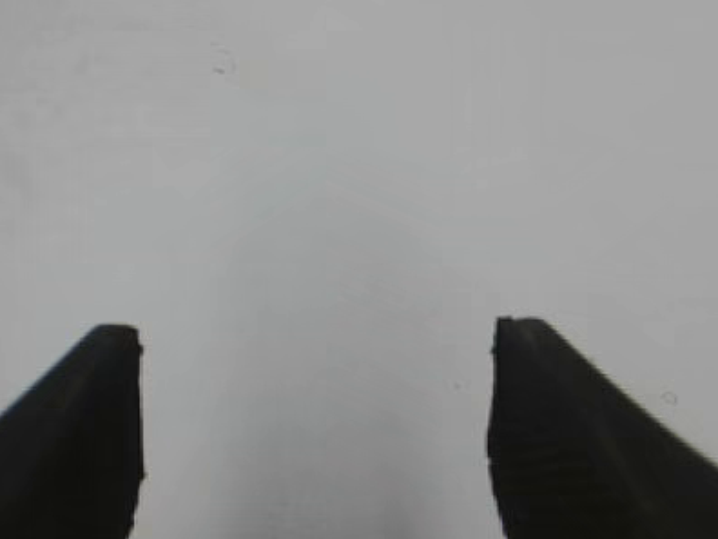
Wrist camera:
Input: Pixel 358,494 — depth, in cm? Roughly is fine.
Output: 35 cm
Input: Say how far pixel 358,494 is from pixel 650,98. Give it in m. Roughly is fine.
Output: 0.28 m
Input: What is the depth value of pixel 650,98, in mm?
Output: 490 mm
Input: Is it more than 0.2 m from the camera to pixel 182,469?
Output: Yes
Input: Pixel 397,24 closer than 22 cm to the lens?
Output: No
